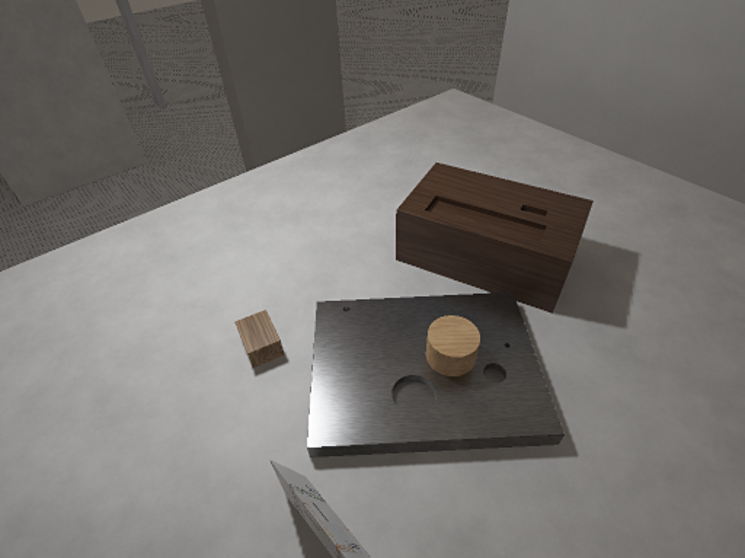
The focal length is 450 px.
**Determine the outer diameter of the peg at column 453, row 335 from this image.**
About 4.8 centimetres

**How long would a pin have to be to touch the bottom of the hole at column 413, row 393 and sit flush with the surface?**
About 0.8 centimetres

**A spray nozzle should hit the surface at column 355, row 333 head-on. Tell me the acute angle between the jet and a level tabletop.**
About 90°

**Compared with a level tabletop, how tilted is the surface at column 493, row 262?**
About 90°

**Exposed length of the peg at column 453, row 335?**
About 3.1 centimetres

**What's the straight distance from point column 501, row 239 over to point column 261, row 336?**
About 26.6 centimetres

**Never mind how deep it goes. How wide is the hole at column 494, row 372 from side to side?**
About 2.1 centimetres

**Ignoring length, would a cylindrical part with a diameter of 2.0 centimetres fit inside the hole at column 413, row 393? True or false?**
True

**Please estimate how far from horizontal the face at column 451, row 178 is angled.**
About 0°

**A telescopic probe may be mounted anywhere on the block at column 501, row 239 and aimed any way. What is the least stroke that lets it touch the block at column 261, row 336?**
About 17.4 centimetres

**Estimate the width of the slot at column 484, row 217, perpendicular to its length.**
About 3.3 centimetres

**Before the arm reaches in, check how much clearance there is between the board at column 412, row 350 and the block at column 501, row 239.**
About 0.6 centimetres

